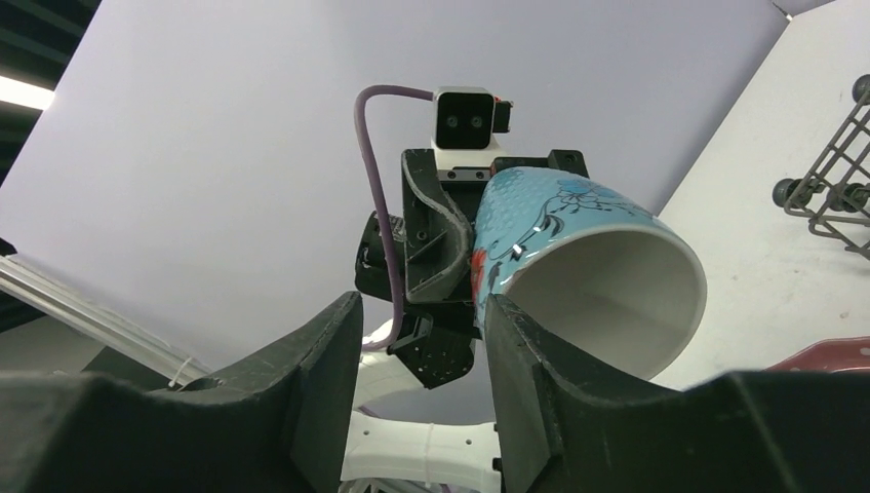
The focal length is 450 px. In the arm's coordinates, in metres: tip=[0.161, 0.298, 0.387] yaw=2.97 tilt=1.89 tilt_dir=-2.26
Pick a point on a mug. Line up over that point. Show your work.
Mug: pixel (584, 259)
Going straight down, the gripper lands: below the picture
Offset right in the picture ≈ 0.039 m
Offset up in the picture ≈ 0.046 m
Picture right, in the arm's axes = (cos(yaw), sin(yaw)) = (cos(2.97), sin(2.97)) = (-0.985, 0.171)
Picture up, in the arm's axes = (-sin(yaw), cos(yaw)) = (-0.171, -0.985)
Move = offset right · picture right + offset up · picture up = 0.039 · (-0.985, 0.171) + 0.046 · (-0.171, -0.985) = (-0.046, -0.039) m
New position = tip + move = (0.161, 0.298) + (-0.046, -0.039) = (0.115, 0.259) m
Length of the move = √((-0.046)² + (-0.039)²) = 0.060 m
Lined up to begin with (within 0.02 m)? 0.060 ≥ 0.02, so no
